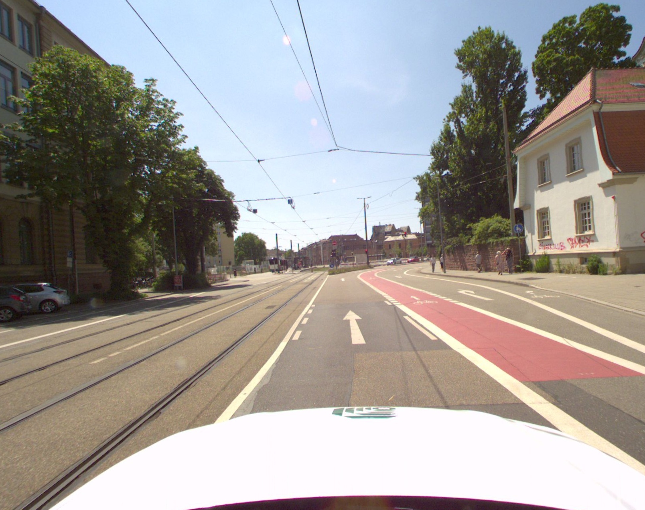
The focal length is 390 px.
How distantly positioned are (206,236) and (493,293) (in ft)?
89.7

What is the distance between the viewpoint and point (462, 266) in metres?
36.1

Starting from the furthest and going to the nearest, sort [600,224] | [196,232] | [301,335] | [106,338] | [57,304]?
[196,232] > [57,304] > [600,224] > [106,338] > [301,335]

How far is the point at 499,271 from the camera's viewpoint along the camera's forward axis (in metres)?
24.2

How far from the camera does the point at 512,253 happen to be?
78.9ft

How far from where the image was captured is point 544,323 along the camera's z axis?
794cm

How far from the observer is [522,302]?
37.2ft

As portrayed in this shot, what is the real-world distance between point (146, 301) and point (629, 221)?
984 inches

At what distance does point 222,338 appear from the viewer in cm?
857

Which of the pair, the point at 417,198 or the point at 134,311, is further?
the point at 417,198

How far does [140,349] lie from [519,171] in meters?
24.5

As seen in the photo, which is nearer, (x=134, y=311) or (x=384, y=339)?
(x=384, y=339)

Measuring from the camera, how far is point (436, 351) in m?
5.97

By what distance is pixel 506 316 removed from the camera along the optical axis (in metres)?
9.14

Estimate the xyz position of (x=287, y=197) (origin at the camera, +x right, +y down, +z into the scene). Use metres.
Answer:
(-2.24, -3.80, 26.40)

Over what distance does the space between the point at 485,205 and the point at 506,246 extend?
10.8m

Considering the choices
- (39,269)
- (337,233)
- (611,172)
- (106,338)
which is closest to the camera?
(106,338)

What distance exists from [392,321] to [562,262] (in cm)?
1633

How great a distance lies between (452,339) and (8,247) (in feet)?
89.9

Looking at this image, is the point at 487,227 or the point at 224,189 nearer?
the point at 487,227

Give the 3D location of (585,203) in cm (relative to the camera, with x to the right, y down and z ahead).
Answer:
(1360, -262, 1892)

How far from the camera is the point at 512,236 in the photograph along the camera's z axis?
1127 inches

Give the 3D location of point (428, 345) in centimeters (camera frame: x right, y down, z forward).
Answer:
(186, 155, 663)
